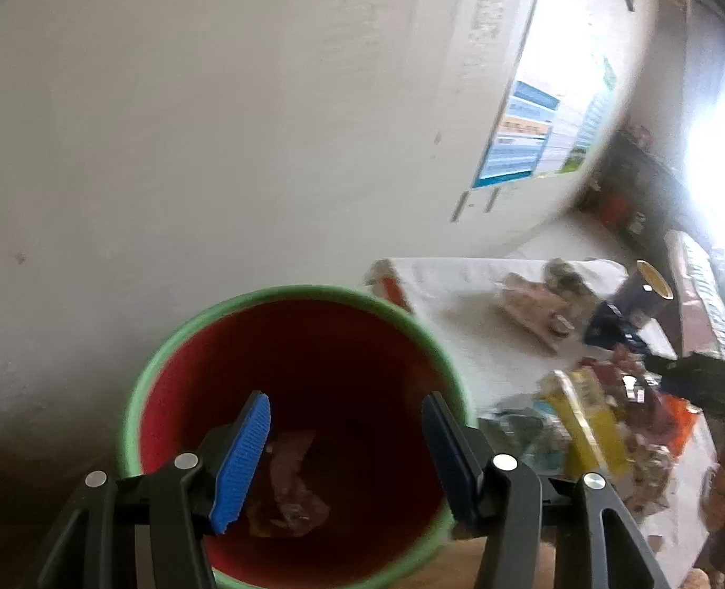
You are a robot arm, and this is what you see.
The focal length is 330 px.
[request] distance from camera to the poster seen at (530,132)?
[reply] 70.1 centimeters
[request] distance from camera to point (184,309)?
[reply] 37.5 centimeters
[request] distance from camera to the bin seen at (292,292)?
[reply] 27.0 centimeters
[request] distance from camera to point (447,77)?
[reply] 40.2 centimeters
